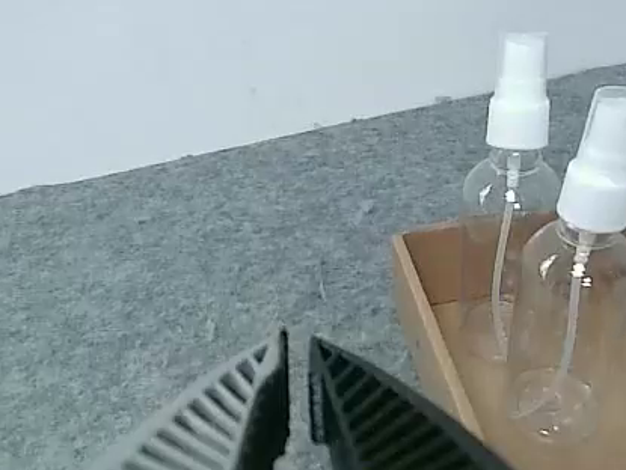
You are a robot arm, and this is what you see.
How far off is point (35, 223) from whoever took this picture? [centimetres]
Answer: 51.5 centimetres
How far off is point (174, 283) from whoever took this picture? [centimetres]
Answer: 45.4 centimetres
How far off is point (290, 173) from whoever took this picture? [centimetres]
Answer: 52.7 centimetres
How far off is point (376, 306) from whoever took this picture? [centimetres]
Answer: 41.3 centimetres
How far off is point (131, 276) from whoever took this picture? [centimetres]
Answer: 46.6 centimetres
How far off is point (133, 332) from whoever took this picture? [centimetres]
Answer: 42.5 centimetres
